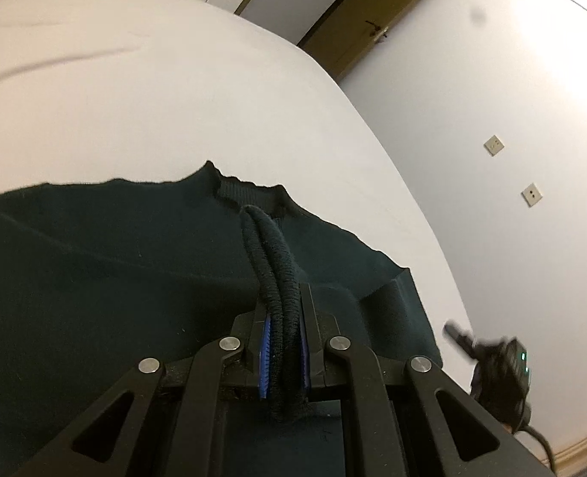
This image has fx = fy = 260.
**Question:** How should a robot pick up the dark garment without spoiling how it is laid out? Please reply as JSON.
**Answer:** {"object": "dark garment", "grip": "pinch a small fold of fabric gently", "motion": "lift slowly and avoid dragging", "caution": "keep the cloth from snagging on the gripper"}

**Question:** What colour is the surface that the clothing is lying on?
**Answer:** The surface is white or off-white.

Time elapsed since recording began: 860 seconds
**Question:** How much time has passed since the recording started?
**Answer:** 860 seconds have passed since the recording began.

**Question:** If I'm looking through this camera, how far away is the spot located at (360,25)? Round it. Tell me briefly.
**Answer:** Roughly 72 inches from the viewpoint.

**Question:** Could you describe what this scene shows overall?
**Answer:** A dark long-sleeved garment is spread out on a pale surface, with part of it folded over towards the middle. Black gripper parts with round metal screws reach in from the bottom of the view. A plain light wall with two small square fittings is visible on the right.

